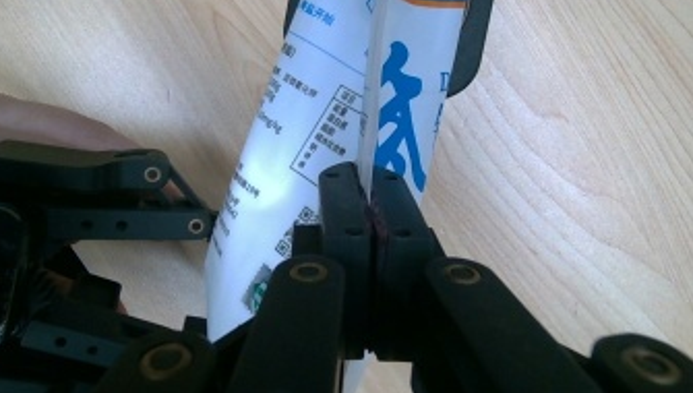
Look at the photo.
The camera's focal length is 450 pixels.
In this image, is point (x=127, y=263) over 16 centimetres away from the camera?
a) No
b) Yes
b) Yes
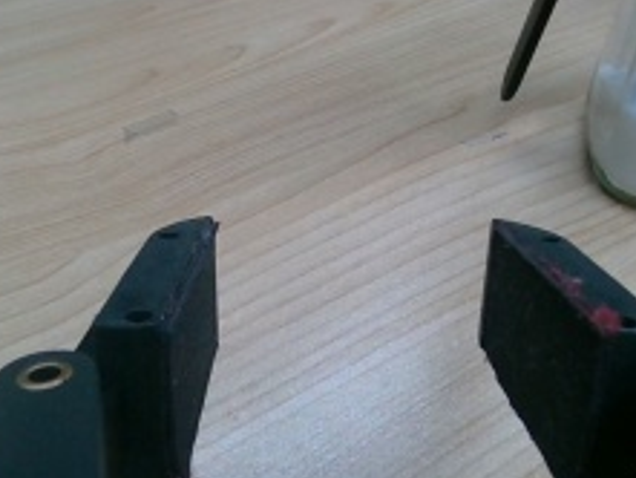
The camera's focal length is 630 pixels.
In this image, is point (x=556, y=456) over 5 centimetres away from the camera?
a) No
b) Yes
b) Yes
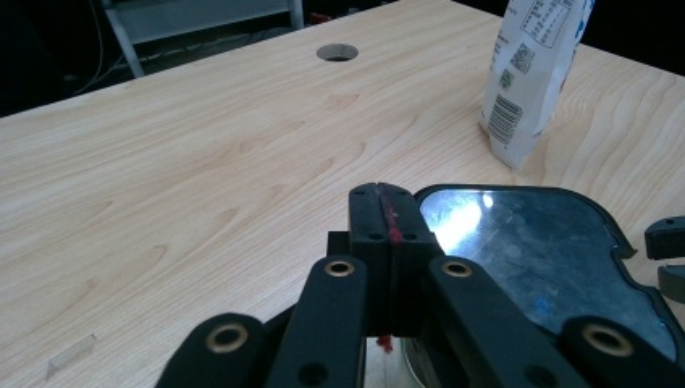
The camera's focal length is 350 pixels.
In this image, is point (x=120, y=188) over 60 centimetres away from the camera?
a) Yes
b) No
b) No
